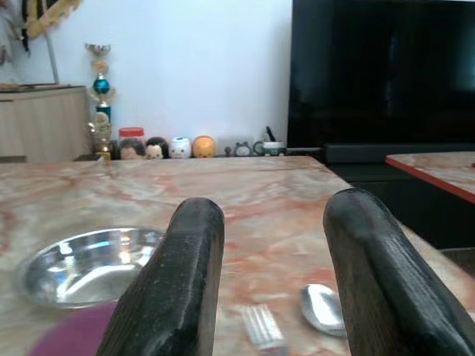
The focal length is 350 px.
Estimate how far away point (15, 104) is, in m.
0.930
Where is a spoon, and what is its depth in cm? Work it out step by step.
Pixel: (321, 307)
Opposite edges: (315, 284), (327, 333)
Size in pixels = √((327 − 315)² + (333 − 284)²) = 50 px
Physical size ≈ 4.8 cm
Depth = focal length × physical size / size in pixels = 350 × 4.8 / 50 = 33.6 cm
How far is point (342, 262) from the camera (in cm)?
8.9
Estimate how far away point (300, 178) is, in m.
0.786
